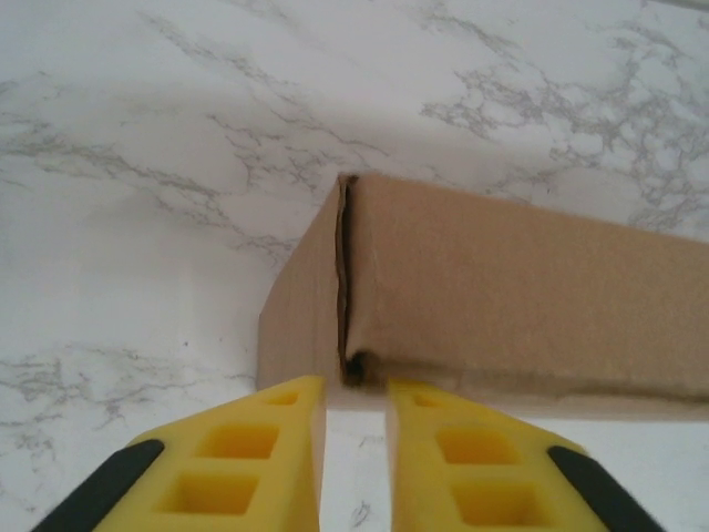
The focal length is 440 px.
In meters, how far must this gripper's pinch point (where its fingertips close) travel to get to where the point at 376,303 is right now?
0.02

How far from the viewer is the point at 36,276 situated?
0.22 m

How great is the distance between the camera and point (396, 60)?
33.4 centimetres

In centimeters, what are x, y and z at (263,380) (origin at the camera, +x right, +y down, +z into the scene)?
(-4.5, 5.8, 21.7)

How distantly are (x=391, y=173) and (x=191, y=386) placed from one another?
18.5 centimetres

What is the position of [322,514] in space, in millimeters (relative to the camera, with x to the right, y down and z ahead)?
(-16, 133, 228)

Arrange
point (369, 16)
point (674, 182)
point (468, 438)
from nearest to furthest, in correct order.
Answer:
point (468, 438) → point (369, 16) → point (674, 182)

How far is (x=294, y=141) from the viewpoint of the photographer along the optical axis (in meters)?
0.29

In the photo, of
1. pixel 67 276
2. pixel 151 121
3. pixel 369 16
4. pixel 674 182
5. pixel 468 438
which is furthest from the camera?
pixel 674 182

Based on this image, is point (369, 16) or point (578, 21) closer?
point (369, 16)

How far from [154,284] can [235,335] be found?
0.170 ft

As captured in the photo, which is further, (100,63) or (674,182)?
(674,182)

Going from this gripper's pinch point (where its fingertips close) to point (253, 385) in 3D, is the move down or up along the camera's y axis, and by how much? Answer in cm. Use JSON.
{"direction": "down", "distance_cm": 3.6}

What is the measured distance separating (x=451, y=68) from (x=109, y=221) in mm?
277

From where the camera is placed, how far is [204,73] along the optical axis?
28.1 cm

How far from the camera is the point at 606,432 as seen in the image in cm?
29.6

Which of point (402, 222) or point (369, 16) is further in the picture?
point (369, 16)

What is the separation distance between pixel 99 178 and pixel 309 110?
0.14 m

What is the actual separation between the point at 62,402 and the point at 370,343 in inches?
7.54

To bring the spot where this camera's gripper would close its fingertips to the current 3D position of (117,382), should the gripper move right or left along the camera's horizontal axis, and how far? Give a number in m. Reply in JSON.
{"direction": "left", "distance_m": 0.119}

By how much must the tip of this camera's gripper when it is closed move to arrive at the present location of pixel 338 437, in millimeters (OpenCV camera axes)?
(-9, 67, 146)

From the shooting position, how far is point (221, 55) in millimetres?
288

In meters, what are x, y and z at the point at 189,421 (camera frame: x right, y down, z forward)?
(-0.027, 0.026, 0.071)

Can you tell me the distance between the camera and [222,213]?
0.846 feet

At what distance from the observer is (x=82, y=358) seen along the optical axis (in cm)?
21.5

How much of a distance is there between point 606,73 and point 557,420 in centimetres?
32.9

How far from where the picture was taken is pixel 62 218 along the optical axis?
0.756 ft
